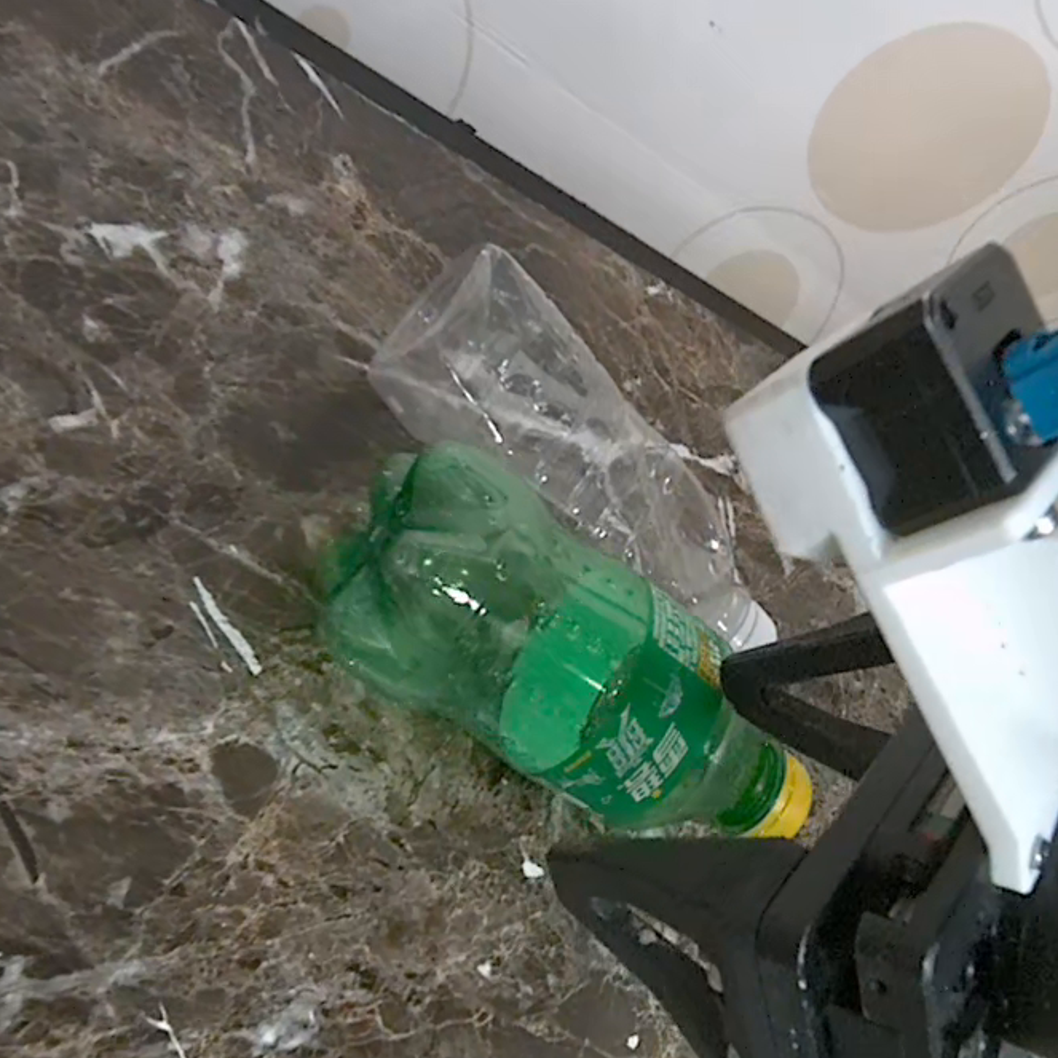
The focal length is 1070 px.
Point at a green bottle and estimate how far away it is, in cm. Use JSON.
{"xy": [485, 618], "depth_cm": 26.1}
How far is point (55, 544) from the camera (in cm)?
24.2
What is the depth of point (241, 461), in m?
0.28
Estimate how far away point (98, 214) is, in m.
0.28
